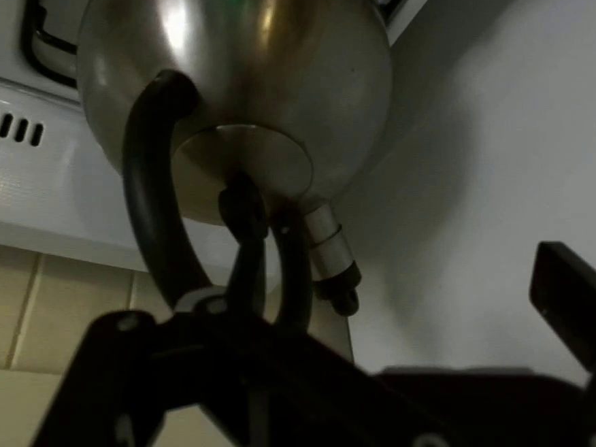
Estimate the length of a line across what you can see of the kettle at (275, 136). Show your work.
Physical size ≈ 16.2 cm
Endpoints: (95, 136), (378, 136)
Size in pixels = 378 − 95 = 283 px
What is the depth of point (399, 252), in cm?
46.5
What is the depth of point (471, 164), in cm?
41.3
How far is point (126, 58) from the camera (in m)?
0.24
